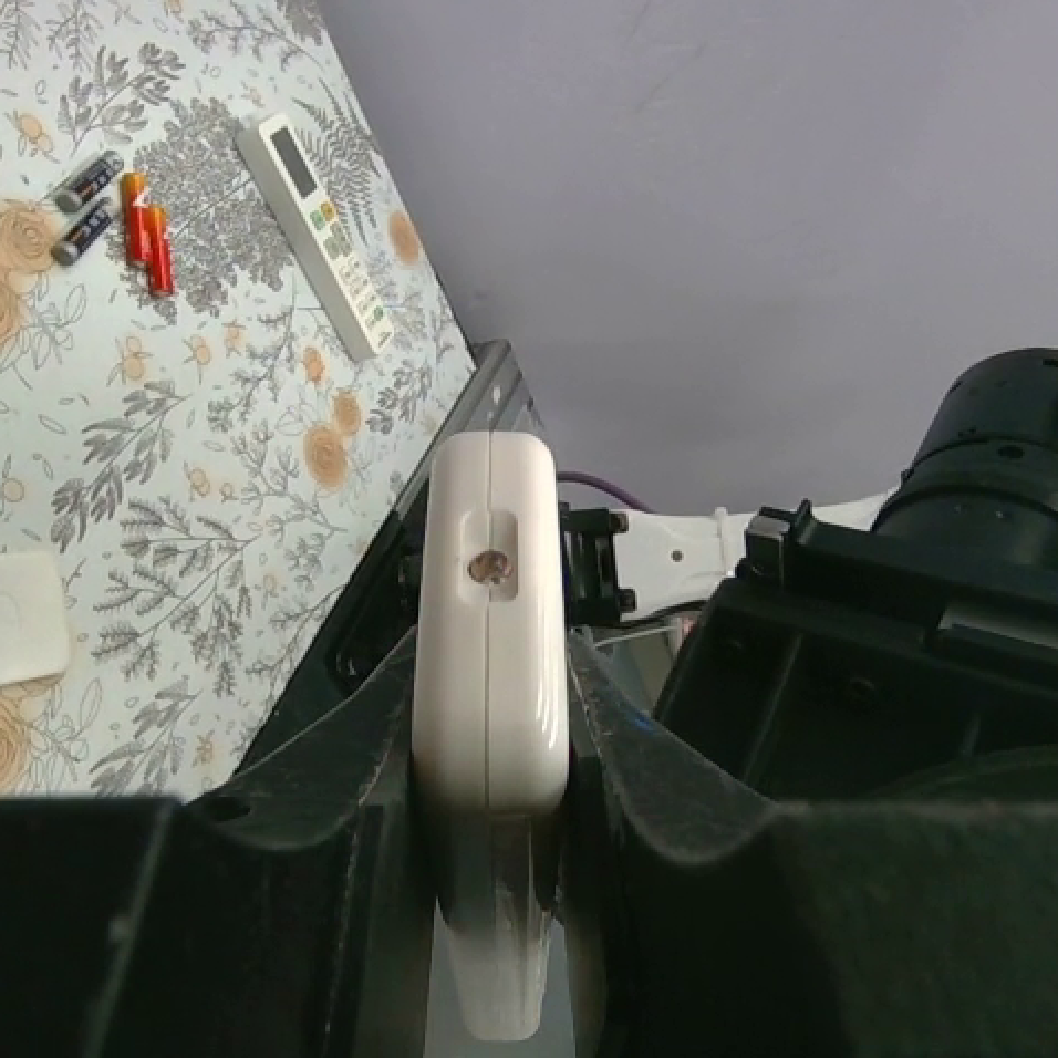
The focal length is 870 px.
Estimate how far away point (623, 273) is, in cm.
70.1
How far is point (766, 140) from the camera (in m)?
0.614
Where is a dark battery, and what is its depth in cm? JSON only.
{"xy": [78, 237], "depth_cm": 37.2}
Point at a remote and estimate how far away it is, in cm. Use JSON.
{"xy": [275, 160], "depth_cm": 48.9}
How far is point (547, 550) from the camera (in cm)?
10.4
